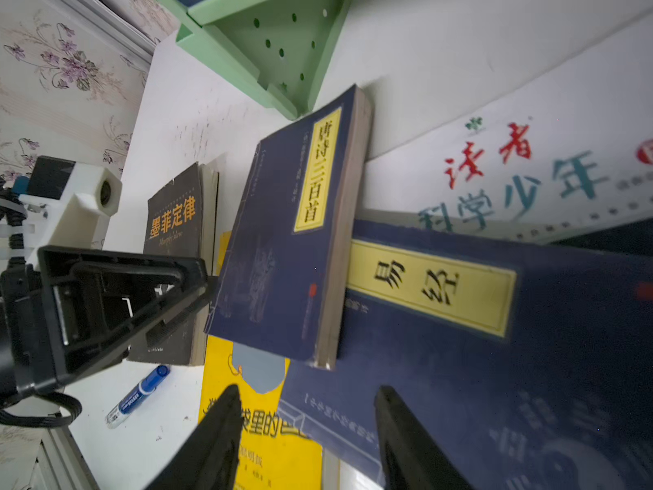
<question>Is a leftward sweep from the image centre the one that risks meeting the wide navy book seen at [502, 339]?</question>
<answer>No</answer>
<question>Making a collage where they overlap and the real depth order is kept, which of the wide navy book seen at [502, 339] or the small navy book seen at [280, 254] goes behind?</question>
<answer>The small navy book</answer>
<question>Would someone who claims the wide navy book seen at [502, 339] lies right of the image centre be mistaken?</question>
<answer>No</answer>
<question>A robot must reject the incorrect claim about distance to the camera. Which does it reject: the black book seen at [172, 229] is nearer or the small navy book seen at [280, 254] is nearer?</question>
<answer>The black book is nearer</answer>
<question>In a depth map from this camera where larger values mean farther, would the black book seen at [172, 229] have a larger value than the wide navy book seen at [502, 339]?</question>
<answer>Yes</answer>
<question>Would a rightward swipe starting at the small navy book seen at [280, 254], as seen by the camera, head toward the black book seen at [172, 229]?</question>
<answer>No</answer>
